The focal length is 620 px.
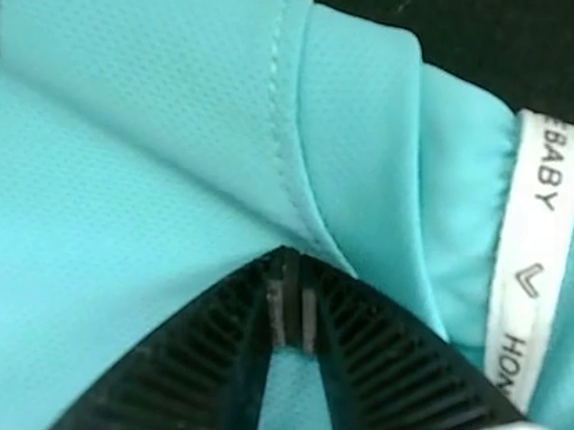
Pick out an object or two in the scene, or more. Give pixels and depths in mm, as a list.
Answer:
- white tag (537, 252): 108 mm

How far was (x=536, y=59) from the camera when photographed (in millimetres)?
117

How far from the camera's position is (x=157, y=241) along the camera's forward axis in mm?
125

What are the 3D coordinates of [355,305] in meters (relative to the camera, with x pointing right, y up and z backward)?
(0.012, -0.015, -0.109)

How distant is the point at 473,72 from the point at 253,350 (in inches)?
2.59

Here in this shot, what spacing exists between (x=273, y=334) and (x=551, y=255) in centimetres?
5.2

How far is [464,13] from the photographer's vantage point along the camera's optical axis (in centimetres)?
11.5

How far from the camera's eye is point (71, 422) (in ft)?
0.29

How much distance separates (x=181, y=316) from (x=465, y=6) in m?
0.08

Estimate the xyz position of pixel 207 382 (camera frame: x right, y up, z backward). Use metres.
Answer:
(-0.011, -0.024, -0.094)

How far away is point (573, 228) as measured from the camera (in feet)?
0.35

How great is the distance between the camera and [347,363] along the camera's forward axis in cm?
9.7

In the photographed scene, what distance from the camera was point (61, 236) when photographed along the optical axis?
0.410 feet

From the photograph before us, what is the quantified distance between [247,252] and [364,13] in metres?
0.05

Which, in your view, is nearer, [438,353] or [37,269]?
[438,353]

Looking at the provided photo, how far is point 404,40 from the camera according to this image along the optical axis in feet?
0.34
